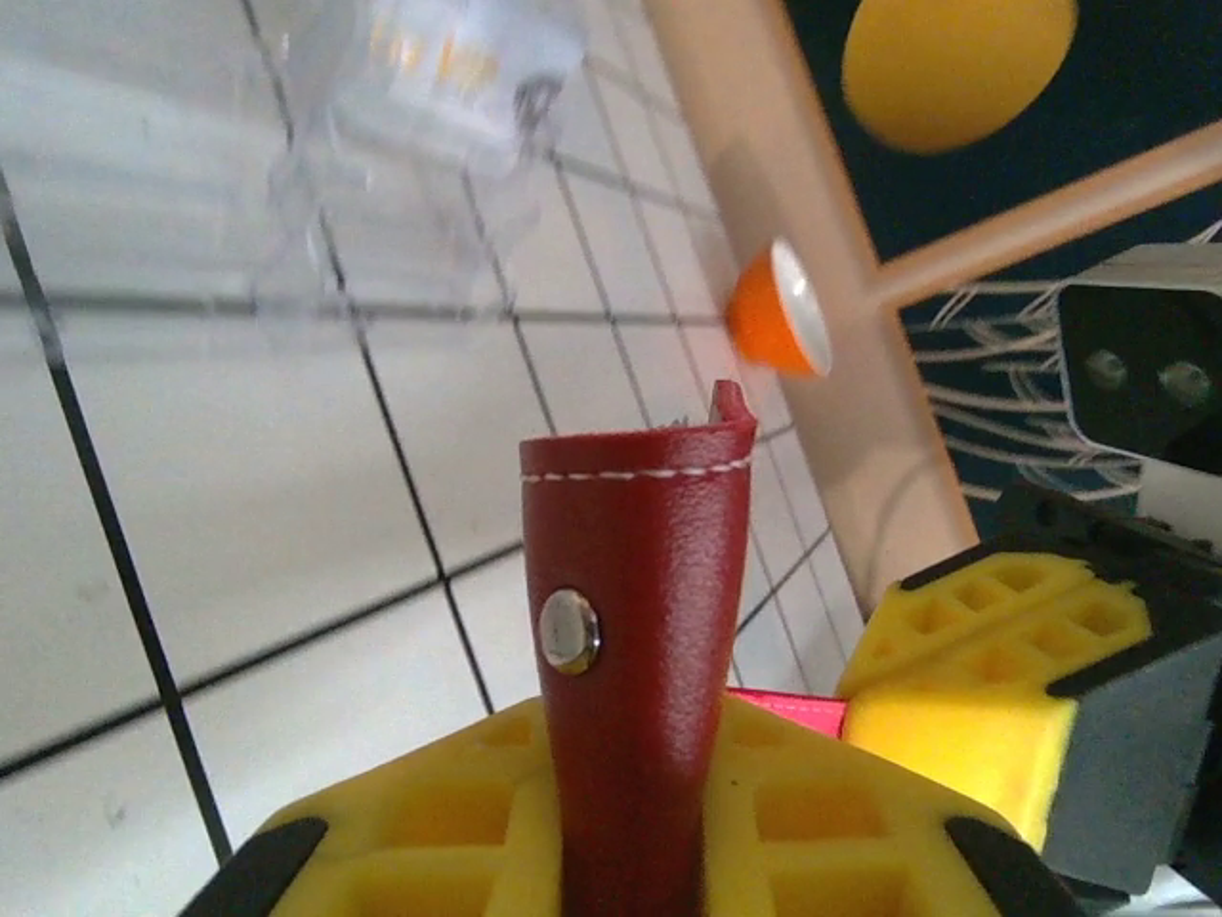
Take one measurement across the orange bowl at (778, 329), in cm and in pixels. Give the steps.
Real size ≈ 9.4 cm
Edge pixels: (754, 262), (794, 373)
Apparent size = sqrt((794 - 754)^2 + (373 - 262)^2) = 118 px
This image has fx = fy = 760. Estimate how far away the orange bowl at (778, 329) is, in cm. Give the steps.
Depth = focal length * real size / apparent size = 760 * 9.4 / 118 = 60.5 cm
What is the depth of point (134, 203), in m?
0.209
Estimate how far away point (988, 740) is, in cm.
13.5
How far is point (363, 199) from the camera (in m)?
0.290
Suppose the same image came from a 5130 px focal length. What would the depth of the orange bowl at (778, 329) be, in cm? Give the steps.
Depth = focal length * real size / apparent size = 5130 * 9.4 / 118 = 408.7 cm
